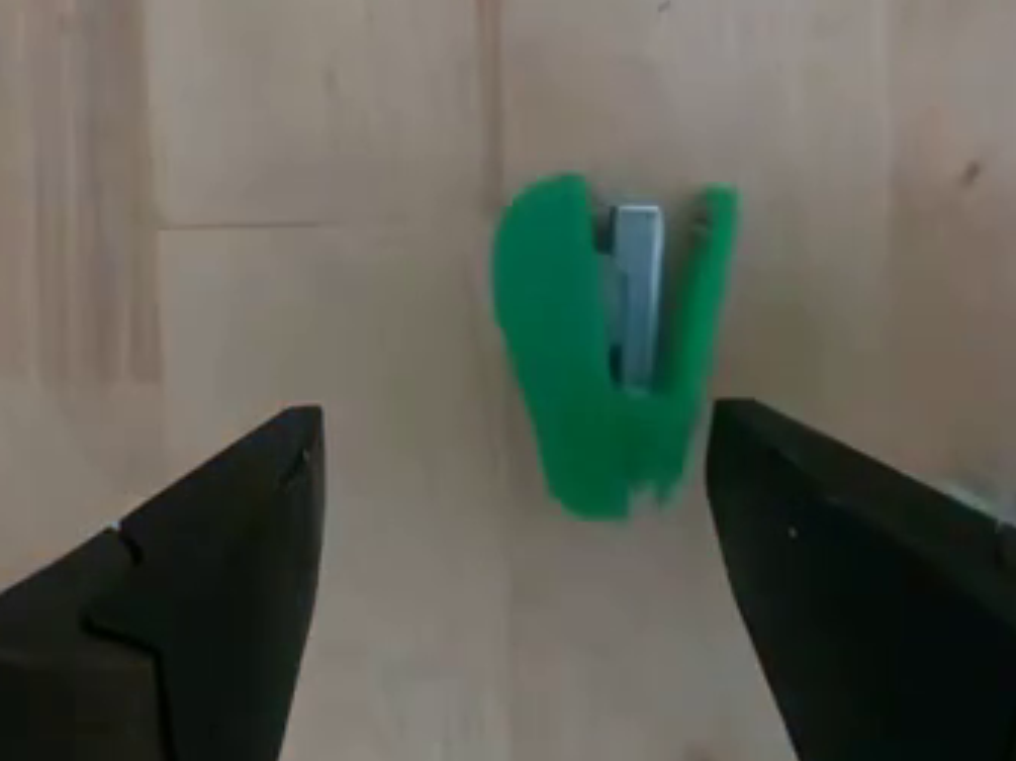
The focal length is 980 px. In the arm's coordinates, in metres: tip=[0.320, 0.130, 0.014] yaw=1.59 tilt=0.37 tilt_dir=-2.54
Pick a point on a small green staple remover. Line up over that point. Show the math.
Small green staple remover: pixel (614, 338)
Where the gripper would land: (518, 422)
Error right in the picture ≈ 0.011 m
Error up in the picture ≈ 0.010 m
Picture right, in the arm's axes = (cos(yaw), sin(yaw)) = (cos(1.59), sin(1.59)) = (-0.019, 1.000)
Picture up, in the arm's axes = (-sin(yaw), cos(yaw)) = (-1.000, -0.019)
Move = error right × picture right + error up × picture up = 0.011 × (-0.019, 1.000) + 0.010 × (-1.000, -0.019) = (-0.010, 0.011) m
Target = tip + move = (0.320, 0.130) + (-0.010, 0.011) = (0.310, 0.141) m
Length of the move = √((-0.010)² + 0.011²) = 0.015 m
Lined up before the move (within 0.02 m)? 0.015 < 0.02, so yes
